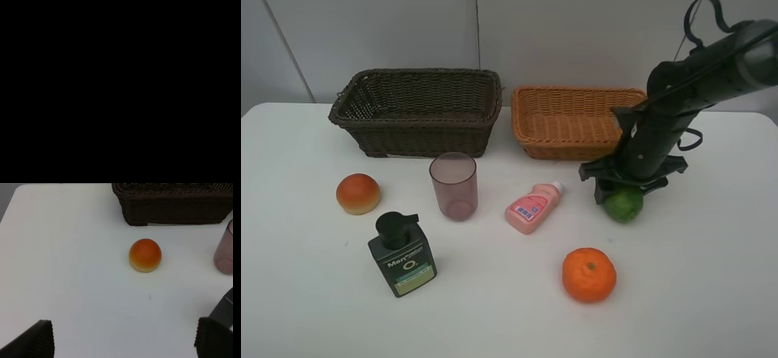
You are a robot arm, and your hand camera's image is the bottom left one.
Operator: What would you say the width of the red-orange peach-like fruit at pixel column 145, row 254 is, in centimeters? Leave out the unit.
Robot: 6.4
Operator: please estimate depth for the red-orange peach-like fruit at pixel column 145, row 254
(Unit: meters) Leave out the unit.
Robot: 0.423
